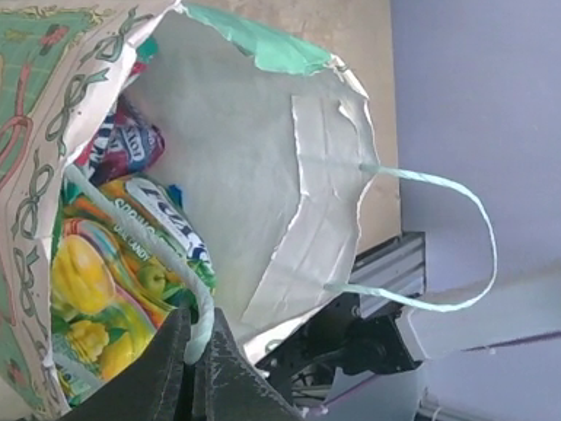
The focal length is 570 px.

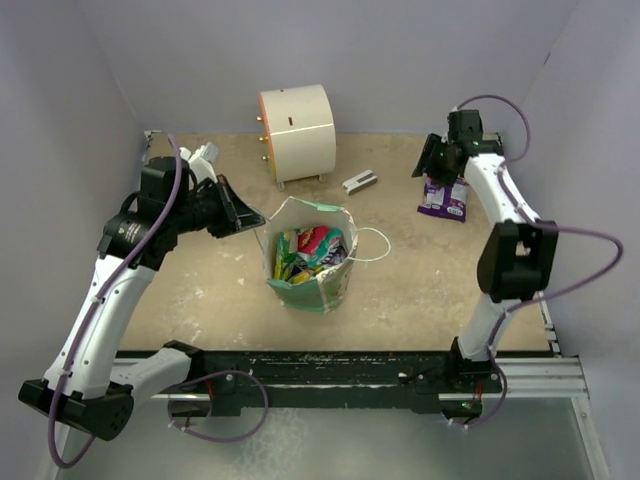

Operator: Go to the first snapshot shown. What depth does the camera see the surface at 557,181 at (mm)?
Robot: 770 mm.
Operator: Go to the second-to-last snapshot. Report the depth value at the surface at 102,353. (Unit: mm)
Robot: 298 mm.
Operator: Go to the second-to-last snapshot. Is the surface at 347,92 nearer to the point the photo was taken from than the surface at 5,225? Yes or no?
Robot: No.
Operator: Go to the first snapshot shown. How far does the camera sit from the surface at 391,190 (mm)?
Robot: 847 mm.
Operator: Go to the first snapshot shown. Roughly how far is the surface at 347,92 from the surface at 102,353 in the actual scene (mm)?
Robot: 190 mm.
